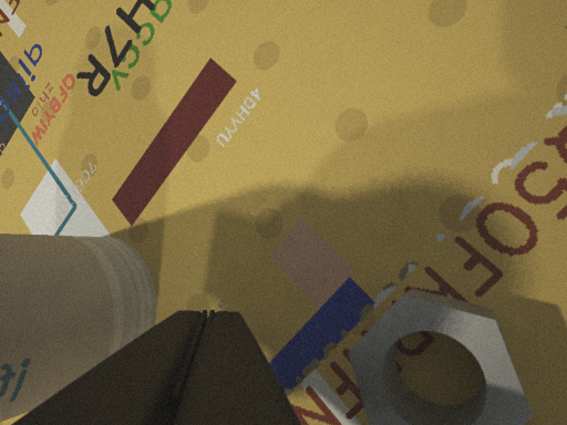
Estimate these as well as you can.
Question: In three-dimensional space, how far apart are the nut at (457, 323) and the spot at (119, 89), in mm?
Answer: 115 mm

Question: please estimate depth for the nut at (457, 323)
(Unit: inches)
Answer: 2.6 in

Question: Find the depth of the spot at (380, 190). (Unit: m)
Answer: 0.088 m

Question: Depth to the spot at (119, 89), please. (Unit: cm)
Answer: 12.6 cm

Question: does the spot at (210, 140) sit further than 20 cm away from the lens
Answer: No

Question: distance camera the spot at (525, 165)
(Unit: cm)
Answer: 7.6 cm

